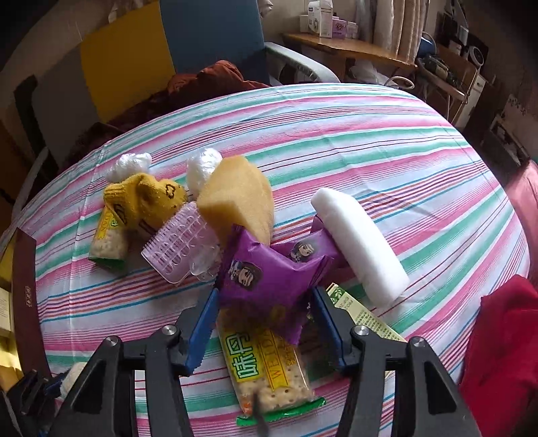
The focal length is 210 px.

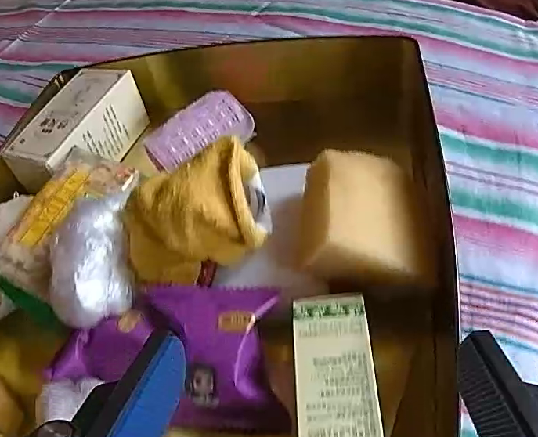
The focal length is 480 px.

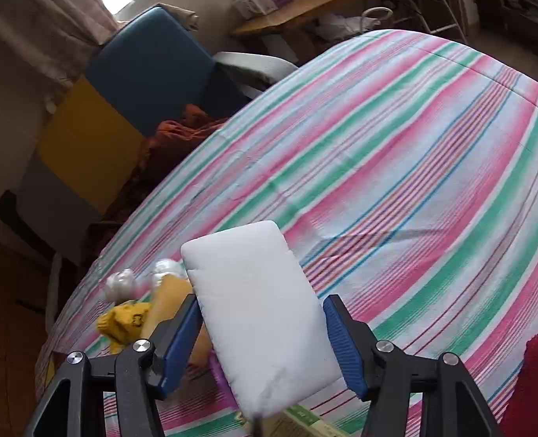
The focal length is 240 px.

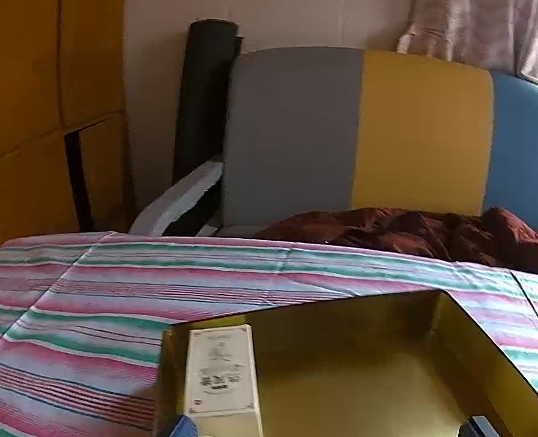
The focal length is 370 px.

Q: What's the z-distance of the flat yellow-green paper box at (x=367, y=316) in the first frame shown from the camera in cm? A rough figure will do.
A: 12 centimeters.
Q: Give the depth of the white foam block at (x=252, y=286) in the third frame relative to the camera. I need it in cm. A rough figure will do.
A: 12 centimeters.
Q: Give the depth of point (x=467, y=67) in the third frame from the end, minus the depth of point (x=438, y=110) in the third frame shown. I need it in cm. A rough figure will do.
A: 14 centimeters.
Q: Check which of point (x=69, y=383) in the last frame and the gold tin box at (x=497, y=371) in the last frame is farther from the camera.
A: Point (x=69, y=383) in the last frame.
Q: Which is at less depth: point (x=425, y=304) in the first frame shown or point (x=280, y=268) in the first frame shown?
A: Point (x=280, y=268) in the first frame shown.
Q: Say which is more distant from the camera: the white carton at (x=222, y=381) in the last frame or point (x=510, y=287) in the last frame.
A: Point (x=510, y=287) in the last frame.
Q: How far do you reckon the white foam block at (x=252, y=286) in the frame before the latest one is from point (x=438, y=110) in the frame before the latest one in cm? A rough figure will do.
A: 26 centimeters.
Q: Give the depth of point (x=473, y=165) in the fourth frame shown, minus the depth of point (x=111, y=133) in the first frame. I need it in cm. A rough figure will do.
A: 48 centimeters.
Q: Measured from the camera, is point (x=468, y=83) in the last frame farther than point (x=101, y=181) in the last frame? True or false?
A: False.
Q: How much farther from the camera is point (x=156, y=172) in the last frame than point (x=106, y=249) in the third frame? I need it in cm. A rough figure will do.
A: 107 centimeters.
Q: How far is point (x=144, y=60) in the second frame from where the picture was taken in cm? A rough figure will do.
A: 34 centimeters.
